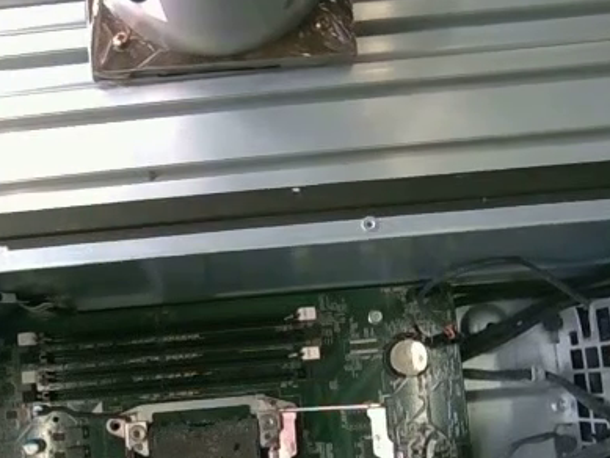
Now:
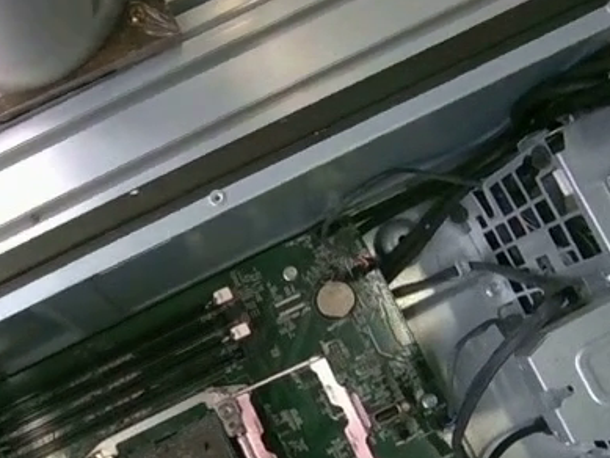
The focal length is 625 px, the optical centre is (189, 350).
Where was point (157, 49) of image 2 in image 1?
[327, 61]
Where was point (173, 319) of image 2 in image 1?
[250, 317]
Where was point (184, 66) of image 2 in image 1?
[341, 87]
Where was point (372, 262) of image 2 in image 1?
[457, 336]
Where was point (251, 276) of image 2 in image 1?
[337, 306]
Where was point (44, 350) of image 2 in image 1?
[120, 300]
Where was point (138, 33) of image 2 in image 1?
[316, 40]
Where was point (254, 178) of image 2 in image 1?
[410, 218]
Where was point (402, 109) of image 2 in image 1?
[572, 207]
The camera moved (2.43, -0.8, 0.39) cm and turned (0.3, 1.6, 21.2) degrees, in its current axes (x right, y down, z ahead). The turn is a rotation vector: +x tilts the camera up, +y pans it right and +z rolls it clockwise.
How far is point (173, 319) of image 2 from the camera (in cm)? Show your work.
Same point in image 1: (250, 317)
Lens distortion: small
With the camera's turn undone = (250, 317) rotated by (-0.3, -1.6, -21.2) degrees = (217, 304)
Shift in x = 217 - 173 = 44 px
Pixels from centre = 217 - 189 = 28 px
Depth = (focal length * move right - pixels from centre * move ahead) / shift = (625 * 2.43 - 28 * 0.39) / 44 = (1518.75 - 10.92) / 44 = 1507.83 / 44 = 34.3 cm
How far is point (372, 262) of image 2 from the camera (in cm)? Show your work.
Same point in image 1: (457, 336)
Lens distortion: small
With the camera's turn undone = (457, 336) rotated by (-0.3, -1.6, -21.2) degrees = (415, 248)
Shift in x = 415 - 372 = 43 px
Pixels from centre = 415 - 189 = 226 px
Depth = (focal length * move right - pixels from centre * move ahead) / shift = (625 * 2.43 - 226 * 0.39) / 43 = (1518.75 - 88.14) / 43 = 1430.61 / 43 = 33.3 cm
